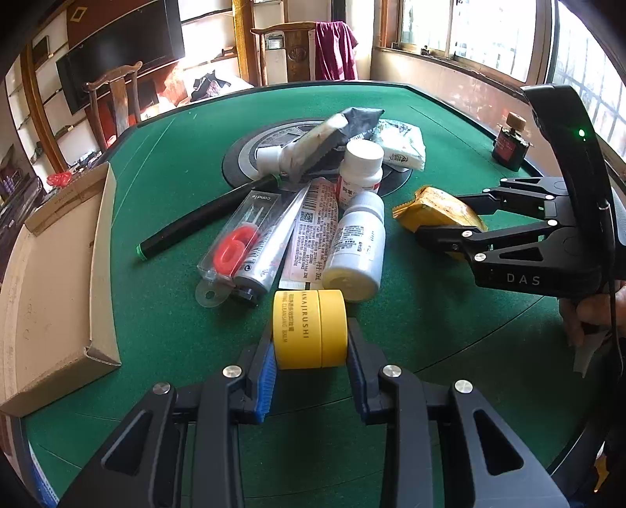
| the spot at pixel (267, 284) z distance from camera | 144 millimetres |
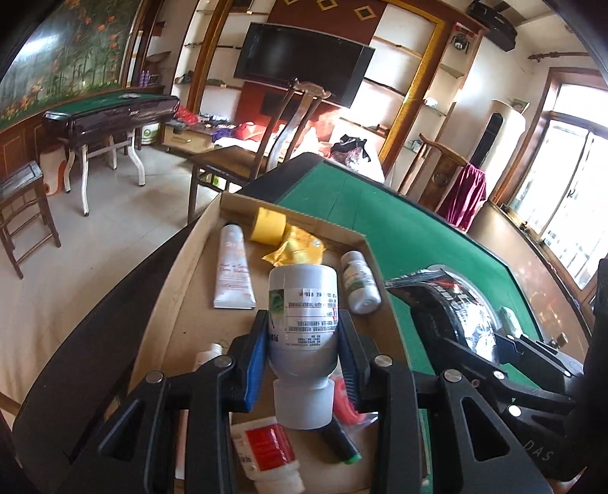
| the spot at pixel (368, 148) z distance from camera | 1716 millimetres |
